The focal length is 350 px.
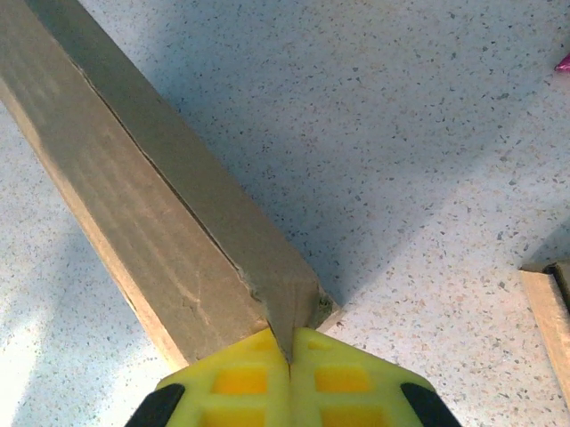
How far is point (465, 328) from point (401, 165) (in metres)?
0.120

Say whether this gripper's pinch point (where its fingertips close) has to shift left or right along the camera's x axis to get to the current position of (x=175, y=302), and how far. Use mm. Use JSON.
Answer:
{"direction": "left", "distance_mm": 36}

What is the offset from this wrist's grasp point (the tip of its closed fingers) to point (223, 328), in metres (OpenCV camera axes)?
(-0.019, -0.003, 0.006)

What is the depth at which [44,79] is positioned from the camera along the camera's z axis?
14.1cm

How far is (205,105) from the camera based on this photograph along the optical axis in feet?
1.085

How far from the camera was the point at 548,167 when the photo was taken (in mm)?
223

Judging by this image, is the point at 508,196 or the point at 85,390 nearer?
the point at 508,196

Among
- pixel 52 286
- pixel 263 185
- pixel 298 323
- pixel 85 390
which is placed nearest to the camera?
pixel 298 323

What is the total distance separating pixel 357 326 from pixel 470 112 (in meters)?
0.173

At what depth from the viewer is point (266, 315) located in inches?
3.50

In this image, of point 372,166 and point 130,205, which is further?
point 372,166

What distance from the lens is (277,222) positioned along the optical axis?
0.945ft

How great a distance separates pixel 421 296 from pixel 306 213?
4.12 inches

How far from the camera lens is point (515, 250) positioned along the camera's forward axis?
22.4cm

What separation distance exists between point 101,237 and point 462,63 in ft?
0.852

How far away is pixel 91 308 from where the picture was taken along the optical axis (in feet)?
1.156

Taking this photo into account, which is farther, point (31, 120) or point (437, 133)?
point (437, 133)

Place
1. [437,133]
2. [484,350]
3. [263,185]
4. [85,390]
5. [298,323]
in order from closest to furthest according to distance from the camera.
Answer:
1. [298,323]
2. [484,350]
3. [437,133]
4. [263,185]
5. [85,390]

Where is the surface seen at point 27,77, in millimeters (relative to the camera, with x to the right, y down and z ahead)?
(-111, -60, 148)

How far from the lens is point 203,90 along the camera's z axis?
0.334 metres

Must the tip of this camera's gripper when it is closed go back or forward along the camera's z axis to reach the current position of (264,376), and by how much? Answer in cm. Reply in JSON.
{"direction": "back", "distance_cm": 2.4}

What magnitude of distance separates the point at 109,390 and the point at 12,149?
0.326 metres

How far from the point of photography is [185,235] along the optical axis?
0.345ft

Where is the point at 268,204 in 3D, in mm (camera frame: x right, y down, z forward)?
(-15, -11, 293)

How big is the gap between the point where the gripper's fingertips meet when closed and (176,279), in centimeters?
4.1

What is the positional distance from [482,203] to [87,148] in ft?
0.763

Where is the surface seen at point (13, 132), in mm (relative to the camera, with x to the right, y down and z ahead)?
(-346, -108, 438)
